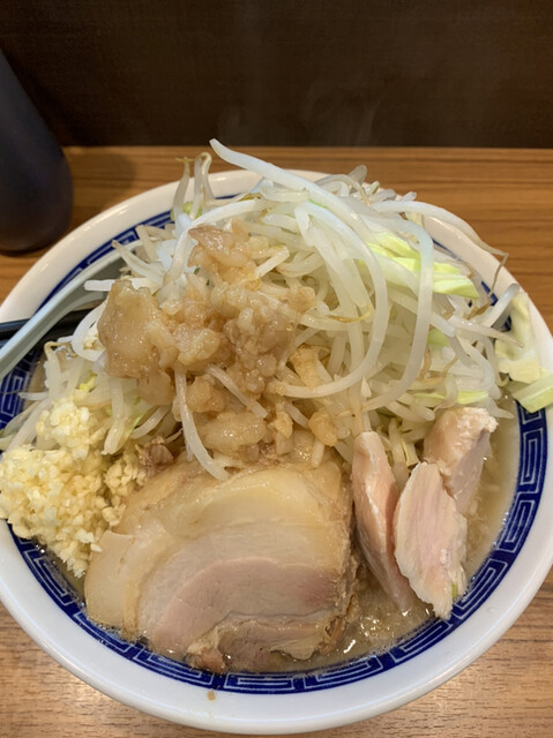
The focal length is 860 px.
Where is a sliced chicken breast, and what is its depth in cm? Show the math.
Pixel: (379, 514)
Edge pixels: (363, 434), (402, 609)
Size in pixels = √((402 − 363)² + (609 − 434)²) = 179 px
Real size ≈ 6.4 cm
Depth = focal length × real size ÷ size in pixels = 860 × 6.4 ÷ 179 = 30.7 cm
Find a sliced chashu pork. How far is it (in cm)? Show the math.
Pixel: (230, 563)
Edge pixels: (84, 588), (348, 544)
Size in pixels = √((348 − 84)² + (588 − 544)²) = 268 px
Real size ≈ 9.6 cm
Depth = focal length × real size ÷ size in pixels = 860 × 9.6 ÷ 268 = 30.8 cm
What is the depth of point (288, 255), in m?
0.317
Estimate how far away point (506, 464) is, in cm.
34.7
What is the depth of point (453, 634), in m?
0.304
